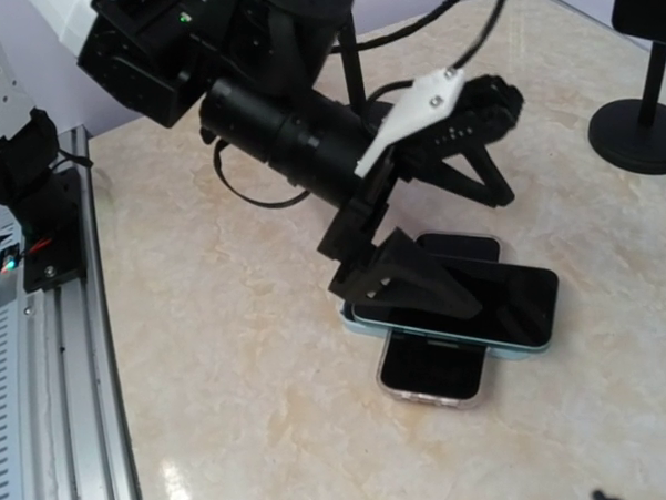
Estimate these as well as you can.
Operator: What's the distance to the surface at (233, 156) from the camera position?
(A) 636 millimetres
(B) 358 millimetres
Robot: (A)
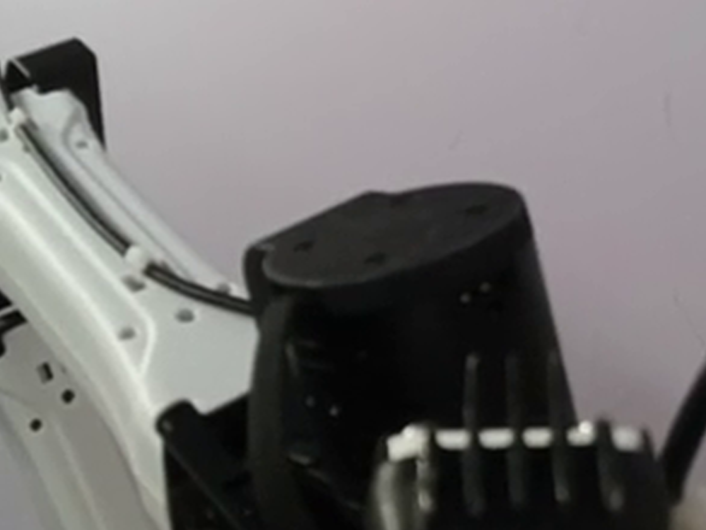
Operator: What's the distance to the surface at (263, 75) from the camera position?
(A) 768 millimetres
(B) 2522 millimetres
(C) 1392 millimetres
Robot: (A)
